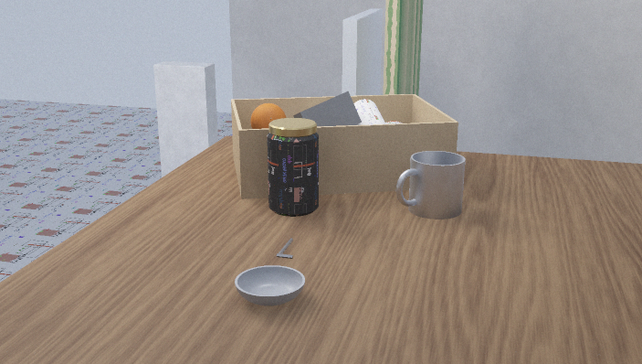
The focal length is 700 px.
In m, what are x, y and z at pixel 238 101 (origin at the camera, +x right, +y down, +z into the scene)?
(-0.163, -0.161, 1.401)

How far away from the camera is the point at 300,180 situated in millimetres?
1096

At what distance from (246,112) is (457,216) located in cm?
50.7

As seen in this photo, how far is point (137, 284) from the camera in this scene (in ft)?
2.912

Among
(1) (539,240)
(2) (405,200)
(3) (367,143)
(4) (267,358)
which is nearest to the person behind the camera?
(4) (267,358)

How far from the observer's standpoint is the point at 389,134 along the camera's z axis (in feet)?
3.958

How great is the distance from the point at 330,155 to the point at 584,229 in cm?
42.7

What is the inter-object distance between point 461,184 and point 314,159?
23.6 centimetres

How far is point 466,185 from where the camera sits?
1.272 m

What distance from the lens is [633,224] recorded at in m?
1.087

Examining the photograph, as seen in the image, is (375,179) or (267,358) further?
(375,179)

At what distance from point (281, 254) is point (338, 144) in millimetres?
295

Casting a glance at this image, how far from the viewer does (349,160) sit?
1208 mm

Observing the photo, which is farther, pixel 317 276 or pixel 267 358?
pixel 317 276

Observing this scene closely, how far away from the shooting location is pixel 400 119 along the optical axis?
147.0 centimetres

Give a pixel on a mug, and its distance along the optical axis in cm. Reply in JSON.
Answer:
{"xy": [434, 185], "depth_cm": 109.1}

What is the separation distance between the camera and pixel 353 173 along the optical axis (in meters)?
1.217

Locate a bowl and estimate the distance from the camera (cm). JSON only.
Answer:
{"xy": [269, 284], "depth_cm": 87.6}

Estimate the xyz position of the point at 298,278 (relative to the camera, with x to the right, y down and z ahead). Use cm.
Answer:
(-2.8, 11.9, 86.5)

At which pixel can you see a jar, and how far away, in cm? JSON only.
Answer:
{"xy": [293, 166], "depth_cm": 108.7}
